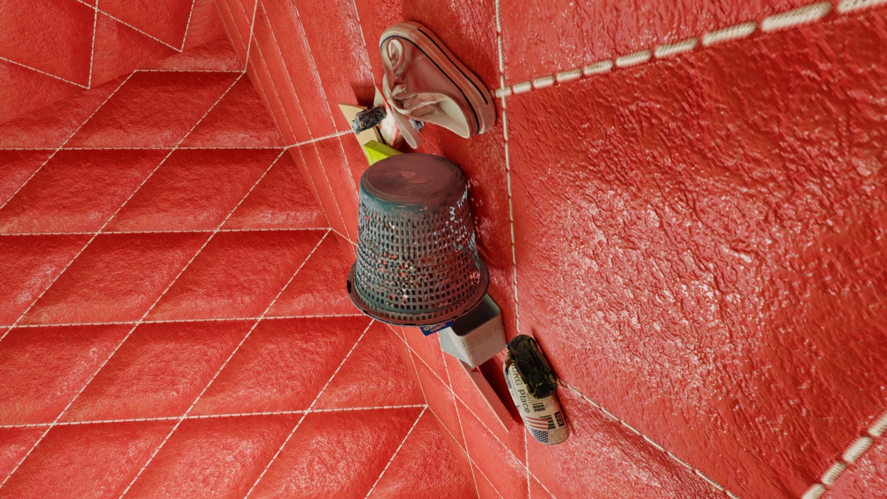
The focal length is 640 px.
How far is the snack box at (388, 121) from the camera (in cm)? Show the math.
Edge pixels: (375, 85), (401, 146)
Real size ≈ 11.5 cm
Size in pixels = √((401 - 375)² + (146 - 85)²) = 66 px
Depth = focal length × real size / size in pixels = 640 × 11.5 / 66 = 111.5 cm
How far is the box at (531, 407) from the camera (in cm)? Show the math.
Edge pixels: (514, 364), (552, 444)
Real size ≈ 14.7 cm
Size in pixels = √((552 - 514)² + (444 - 364)²) = 89 px
Depth = focal length × real size / size in pixels = 640 × 14.7 / 89 = 105.7 cm
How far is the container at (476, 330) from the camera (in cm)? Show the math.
Edge pixels: (443, 351), (497, 305)
Real size ≈ 12.8 cm
Size in pixels = √((497 - 443)² + (351 - 305)²) = 71 px
Depth = focal length × real size / size in pixels = 640 × 12.8 / 71 = 115.4 cm
